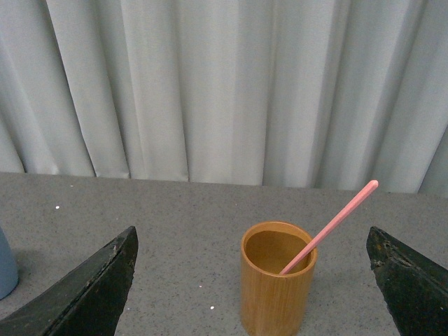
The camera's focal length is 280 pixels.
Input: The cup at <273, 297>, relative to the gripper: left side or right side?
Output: right
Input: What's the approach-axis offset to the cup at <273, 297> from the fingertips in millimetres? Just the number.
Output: 111
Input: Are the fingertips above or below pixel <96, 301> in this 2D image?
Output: above
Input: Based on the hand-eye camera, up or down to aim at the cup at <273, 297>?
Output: down
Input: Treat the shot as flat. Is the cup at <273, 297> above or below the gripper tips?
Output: below
